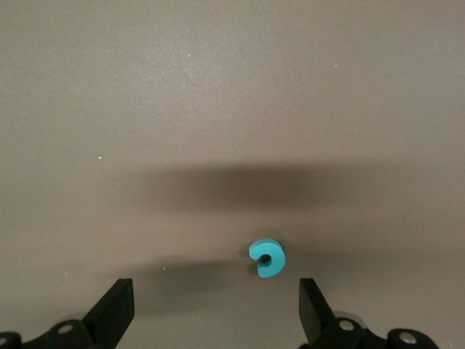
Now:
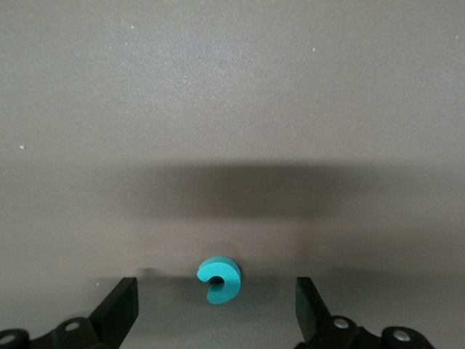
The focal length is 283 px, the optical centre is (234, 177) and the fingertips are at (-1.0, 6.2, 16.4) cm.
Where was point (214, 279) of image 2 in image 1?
[263, 257]
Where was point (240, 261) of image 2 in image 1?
[283, 241]
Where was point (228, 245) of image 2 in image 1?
[272, 228]
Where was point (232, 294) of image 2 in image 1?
[279, 268]
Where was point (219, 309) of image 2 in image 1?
[266, 282]
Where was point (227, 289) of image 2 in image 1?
[274, 265]
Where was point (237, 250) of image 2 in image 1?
[280, 232]
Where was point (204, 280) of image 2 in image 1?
[255, 258]
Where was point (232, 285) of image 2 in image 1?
[278, 261]
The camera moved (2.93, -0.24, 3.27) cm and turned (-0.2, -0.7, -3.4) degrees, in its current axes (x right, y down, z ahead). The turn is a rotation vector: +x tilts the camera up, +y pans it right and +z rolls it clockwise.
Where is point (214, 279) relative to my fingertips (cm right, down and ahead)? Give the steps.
Match in image 1: (263, 257)
Lens distortion: small
Corrected for the turn = (263, 257) rotated by (0.2, 0.7, 3.4) degrees = (262, 258)
Disparity in x = 262 − 214 = 48 px
Pixels from centre = 262 − 234 = 28 px
Depth = (focal length × move right − pixels from centre × move ahead) / disparity = (283 × 2.93 − 28 × 3.27) / 48 = (829.19 − 91.56) / 48 = 737.63 / 48 = 15.4 cm
Right of the camera = (x − centre x) × depth / focal length = (214 − 234) × 15.4 / 283 = -1.1 cm
Down from the camera = (y − centre y) × depth / focal length = (279 − 177) × 15.4 / 283 = 5.6 cm
Offset = (right, down, depth) − fingertips = (-1.1, 5.6, 15.4) − (-1.0, 6.2, 16.4) = (-0.1, -0.6, -1.0) cm
Would the fingertips close on that exact spot? yes
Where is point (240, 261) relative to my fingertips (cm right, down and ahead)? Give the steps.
Match in image 1: (283, 241)
Lens distortion: small
Corrected for the turn = (283, 241) rotated by (0.2, 0.7, 3.4) degrees = (283, 243)
Disparity in x = 283 − 240 = 43 px
Pixels from centre = 283 − 234 = 49 px
Depth = (focal length × move right − pixels from centre × move ahead) / disparity = (283 × 2.93 − 49 × 3.27) / 43 = (829.19 − 160.23) / 43 = 668.96 / 43 = 15.6 cm
Right of the camera = (x − centre x) × depth / focal length = (240 − 234) × 15.6 / 283 = 0.3 cm
Down from the camera = (y − centre y) × depth / focal length = (261 − 177) × 15.6 / 283 = 4.6 cm
Offset = (right, down, depth) − fingertips = (0.3, 4.6, 15.6) − (-1.0, 6.2, 16.4) = (1.3, -1.6, -0.8) cm
Would the fingertips close on that exact spot? maybe
